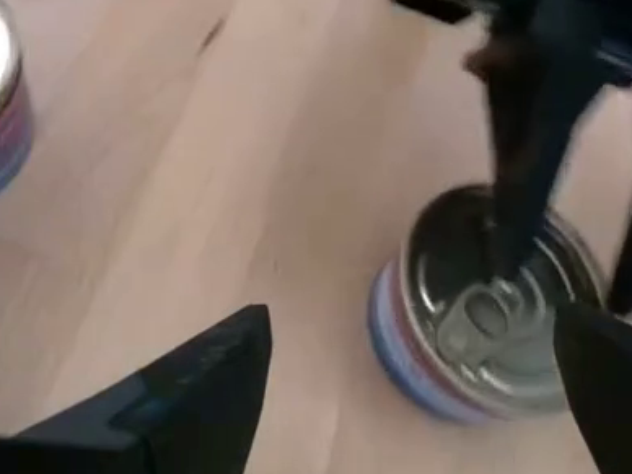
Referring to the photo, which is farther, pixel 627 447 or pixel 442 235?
pixel 442 235

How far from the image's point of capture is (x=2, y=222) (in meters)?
0.19

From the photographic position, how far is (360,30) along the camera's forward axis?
0.906 ft

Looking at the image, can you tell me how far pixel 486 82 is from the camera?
0.18 meters

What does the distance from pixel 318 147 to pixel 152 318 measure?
0.10m

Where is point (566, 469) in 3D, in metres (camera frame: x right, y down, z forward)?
(0.097, 0.091, 0.197)

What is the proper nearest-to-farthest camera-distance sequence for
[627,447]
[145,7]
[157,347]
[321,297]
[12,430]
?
1. [627,447]
2. [12,430]
3. [157,347]
4. [321,297]
5. [145,7]

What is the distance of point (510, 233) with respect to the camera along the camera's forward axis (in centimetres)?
17.7

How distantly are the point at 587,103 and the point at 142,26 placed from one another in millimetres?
187

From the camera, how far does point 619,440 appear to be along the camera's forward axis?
0.08 meters

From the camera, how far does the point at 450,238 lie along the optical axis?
0.19 meters

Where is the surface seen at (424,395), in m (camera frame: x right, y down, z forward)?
(0.039, 0.056, 0.185)

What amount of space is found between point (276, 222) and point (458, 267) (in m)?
0.07

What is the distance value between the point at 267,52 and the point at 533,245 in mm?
151

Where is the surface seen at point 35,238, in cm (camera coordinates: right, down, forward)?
(-9.5, 0.1, 18.7)

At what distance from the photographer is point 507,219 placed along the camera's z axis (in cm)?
17.7

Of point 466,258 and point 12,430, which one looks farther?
point 466,258

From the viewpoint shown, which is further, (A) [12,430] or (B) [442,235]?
(B) [442,235]

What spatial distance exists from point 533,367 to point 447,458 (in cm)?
4.6

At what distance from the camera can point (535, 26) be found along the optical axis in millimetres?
147

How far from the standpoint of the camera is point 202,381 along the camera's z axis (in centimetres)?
7.5

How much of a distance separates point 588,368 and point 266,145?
16.8cm

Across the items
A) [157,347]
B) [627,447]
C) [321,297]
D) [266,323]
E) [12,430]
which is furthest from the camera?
[321,297]
